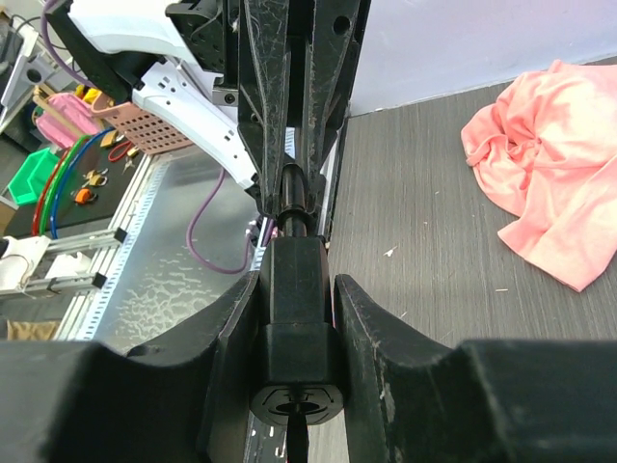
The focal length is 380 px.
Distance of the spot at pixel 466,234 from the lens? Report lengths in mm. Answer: 522 millimetres
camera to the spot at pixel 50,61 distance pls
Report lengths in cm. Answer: 72.8 centimetres
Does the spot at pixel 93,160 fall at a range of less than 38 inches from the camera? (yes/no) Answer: no
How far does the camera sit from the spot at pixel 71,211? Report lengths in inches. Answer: 43.2 inches
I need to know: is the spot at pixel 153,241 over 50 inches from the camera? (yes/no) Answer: no
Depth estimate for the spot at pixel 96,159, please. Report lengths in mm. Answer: 1209 millimetres
